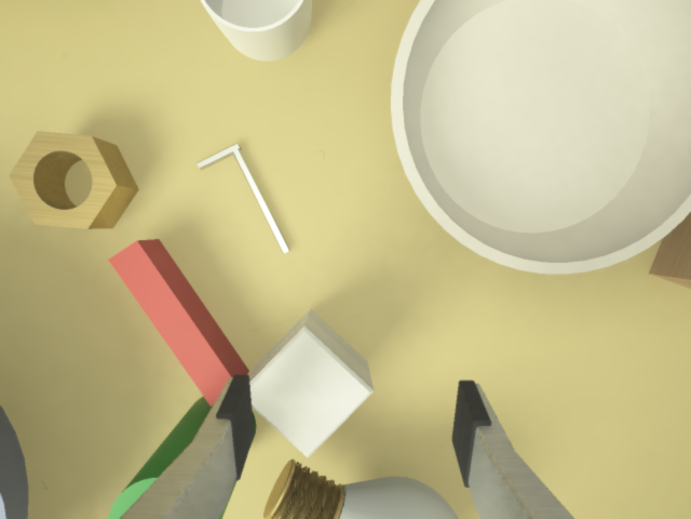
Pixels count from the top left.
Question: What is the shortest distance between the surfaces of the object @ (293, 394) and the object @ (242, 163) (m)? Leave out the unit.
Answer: 0.029

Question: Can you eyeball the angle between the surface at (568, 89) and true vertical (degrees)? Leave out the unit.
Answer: 90

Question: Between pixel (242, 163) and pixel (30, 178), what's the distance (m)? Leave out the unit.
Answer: 0.086

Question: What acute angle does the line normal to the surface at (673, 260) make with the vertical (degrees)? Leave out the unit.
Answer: 90

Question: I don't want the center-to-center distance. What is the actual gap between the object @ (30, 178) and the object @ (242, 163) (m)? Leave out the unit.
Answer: 0.030

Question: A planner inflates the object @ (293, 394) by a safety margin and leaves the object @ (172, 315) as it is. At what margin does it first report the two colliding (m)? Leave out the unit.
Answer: 0.004

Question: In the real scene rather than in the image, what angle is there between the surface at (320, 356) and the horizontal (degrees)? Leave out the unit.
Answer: 1

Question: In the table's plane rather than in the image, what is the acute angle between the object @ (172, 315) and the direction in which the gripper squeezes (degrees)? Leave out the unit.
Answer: 56

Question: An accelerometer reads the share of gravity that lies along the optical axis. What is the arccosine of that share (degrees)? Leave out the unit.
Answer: 5

